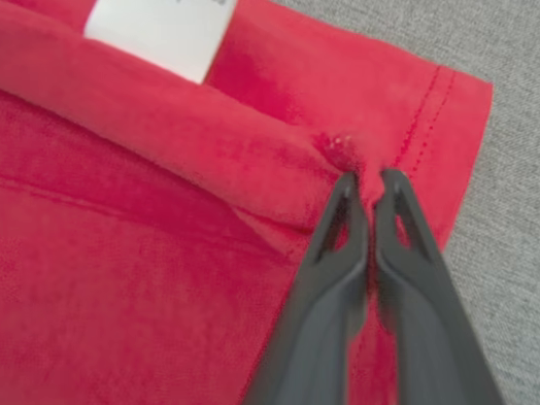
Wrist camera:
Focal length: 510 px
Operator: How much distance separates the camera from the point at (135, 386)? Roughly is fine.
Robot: By my estimate, the point at (135, 386) is 137mm from the camera.
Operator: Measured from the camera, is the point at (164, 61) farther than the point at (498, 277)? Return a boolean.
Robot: false
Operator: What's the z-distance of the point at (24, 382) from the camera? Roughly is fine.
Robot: The depth of the point at (24, 382) is 137mm.
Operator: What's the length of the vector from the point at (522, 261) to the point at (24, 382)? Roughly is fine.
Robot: The point at (522, 261) and the point at (24, 382) are 136mm apart.
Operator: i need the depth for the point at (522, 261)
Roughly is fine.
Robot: The point at (522, 261) appears at a camera distance of 146mm.
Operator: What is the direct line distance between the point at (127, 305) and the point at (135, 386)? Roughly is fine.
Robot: The estimated distance from the point at (135, 386) to the point at (127, 305) is 20mm.
